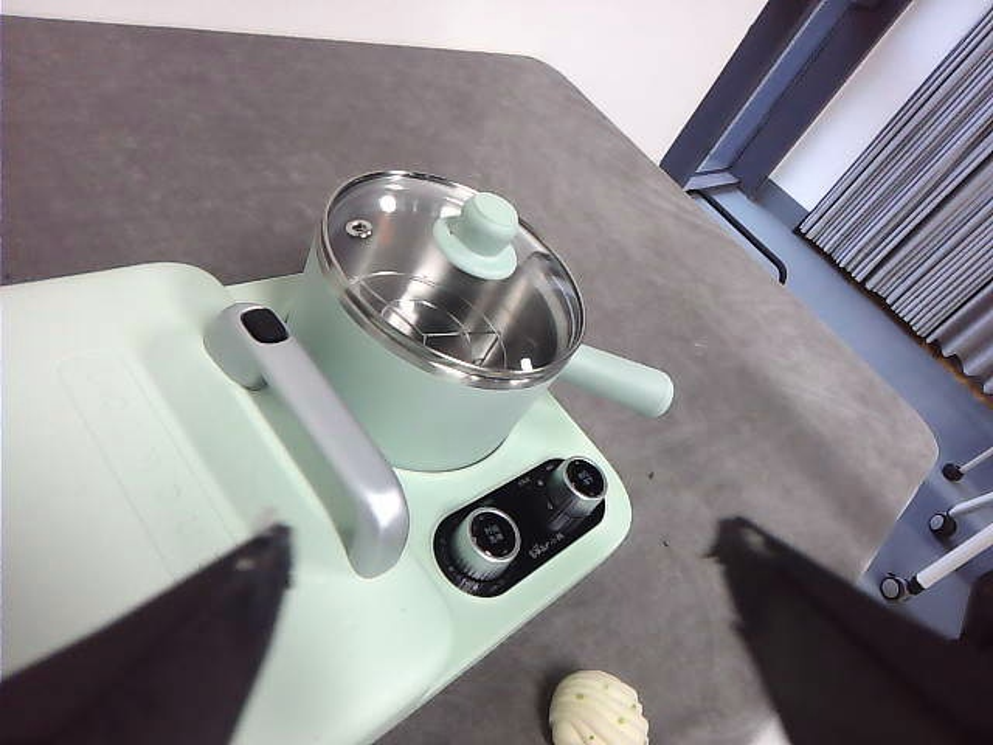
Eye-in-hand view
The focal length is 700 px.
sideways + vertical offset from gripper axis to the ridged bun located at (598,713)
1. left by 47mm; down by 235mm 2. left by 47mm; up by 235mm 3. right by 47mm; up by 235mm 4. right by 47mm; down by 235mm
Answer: 4. right by 47mm; down by 235mm
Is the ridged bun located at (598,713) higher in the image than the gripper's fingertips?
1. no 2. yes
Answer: 1. no
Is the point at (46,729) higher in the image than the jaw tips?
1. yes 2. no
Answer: 2. no
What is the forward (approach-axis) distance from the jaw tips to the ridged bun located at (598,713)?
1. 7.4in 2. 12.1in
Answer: 1. 7.4in
